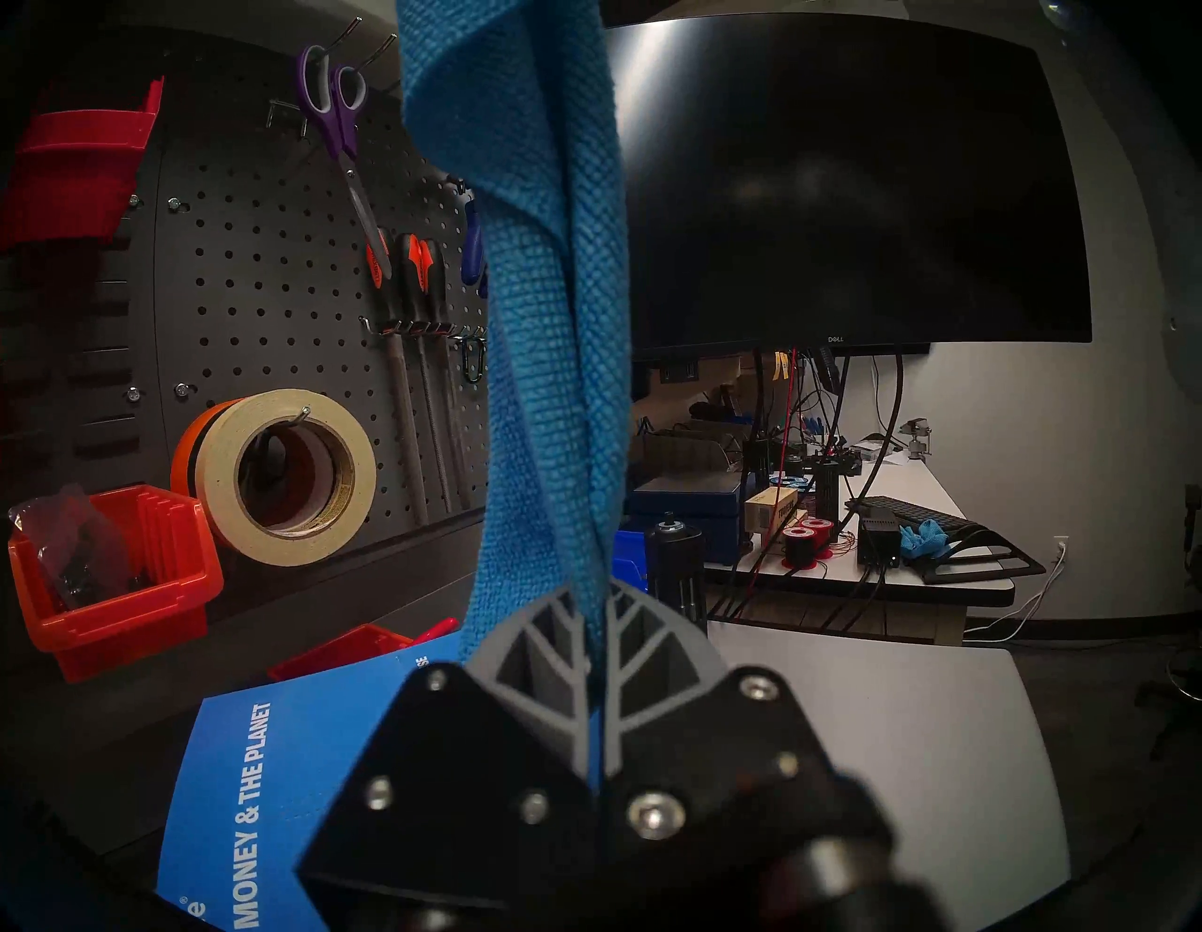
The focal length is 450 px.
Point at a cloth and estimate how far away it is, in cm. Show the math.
Pixel: (928, 541)
Opposite edges: (901, 542), (947, 535)
Span in the image = sqrt((947 - 901)**2 + (542 - 535)**2) = 47 px
Real span ~ 7.8 cm
Depth = focal length * real span / span in the image = 450 * 7.8 / 47 = 74.7 cm
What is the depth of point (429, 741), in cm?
6.5
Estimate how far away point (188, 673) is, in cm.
29.4
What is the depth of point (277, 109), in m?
0.340
